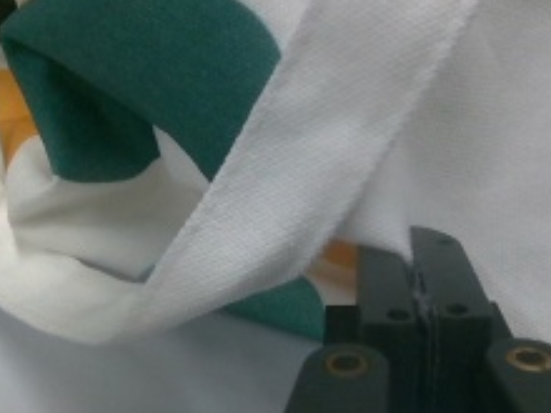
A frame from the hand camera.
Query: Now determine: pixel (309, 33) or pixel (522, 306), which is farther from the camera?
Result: pixel (522, 306)
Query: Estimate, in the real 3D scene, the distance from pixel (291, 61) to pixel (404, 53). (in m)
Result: 0.018 m
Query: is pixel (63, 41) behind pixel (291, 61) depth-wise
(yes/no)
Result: yes
